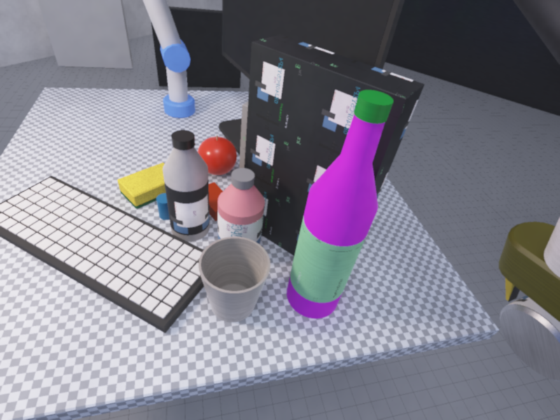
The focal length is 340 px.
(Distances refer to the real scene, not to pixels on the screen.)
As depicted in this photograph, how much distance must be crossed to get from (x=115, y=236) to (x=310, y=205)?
319 mm

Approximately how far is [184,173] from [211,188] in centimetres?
15.2

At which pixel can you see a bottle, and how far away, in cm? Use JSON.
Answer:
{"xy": [241, 208], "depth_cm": 44.3}

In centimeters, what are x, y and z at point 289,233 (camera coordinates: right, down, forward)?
(1.5, 3.6, 52.0)

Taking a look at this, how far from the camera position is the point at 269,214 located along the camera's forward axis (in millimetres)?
527

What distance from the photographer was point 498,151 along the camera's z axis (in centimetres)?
228.8

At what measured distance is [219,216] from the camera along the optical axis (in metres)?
0.467

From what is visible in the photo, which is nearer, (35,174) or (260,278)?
(260,278)

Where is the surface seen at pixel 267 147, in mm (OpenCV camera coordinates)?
(-18, -85, 457)

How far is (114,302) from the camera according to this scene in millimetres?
438

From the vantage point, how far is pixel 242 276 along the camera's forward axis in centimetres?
47.5

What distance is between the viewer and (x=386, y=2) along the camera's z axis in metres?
0.409

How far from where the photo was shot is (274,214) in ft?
1.701

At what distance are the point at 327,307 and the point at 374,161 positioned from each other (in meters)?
0.204

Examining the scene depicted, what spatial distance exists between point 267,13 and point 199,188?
0.391 m

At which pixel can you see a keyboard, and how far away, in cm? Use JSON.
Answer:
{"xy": [105, 250], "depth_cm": 48.6}

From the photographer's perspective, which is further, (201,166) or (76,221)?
(76,221)

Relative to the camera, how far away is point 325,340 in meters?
0.442

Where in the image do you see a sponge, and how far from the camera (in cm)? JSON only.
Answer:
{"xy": [143, 185], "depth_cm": 57.8}

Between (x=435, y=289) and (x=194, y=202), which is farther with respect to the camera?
(x=435, y=289)
